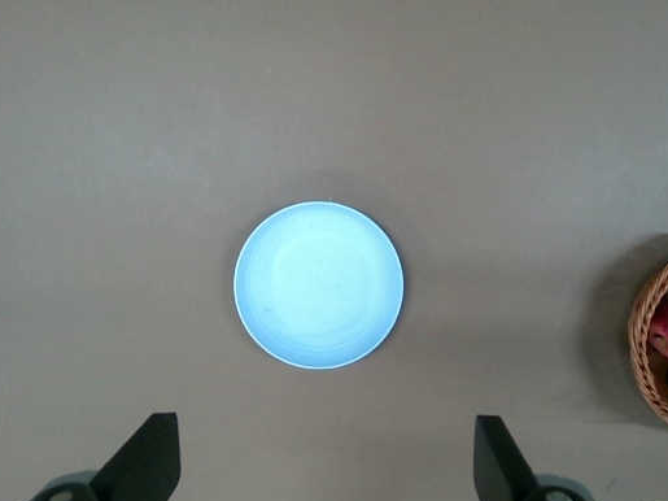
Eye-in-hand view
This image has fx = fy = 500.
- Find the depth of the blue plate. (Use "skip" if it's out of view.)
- 60.7 centimetres
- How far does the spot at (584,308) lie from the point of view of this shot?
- 61.0 centimetres
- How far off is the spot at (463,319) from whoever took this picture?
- 61.5 centimetres
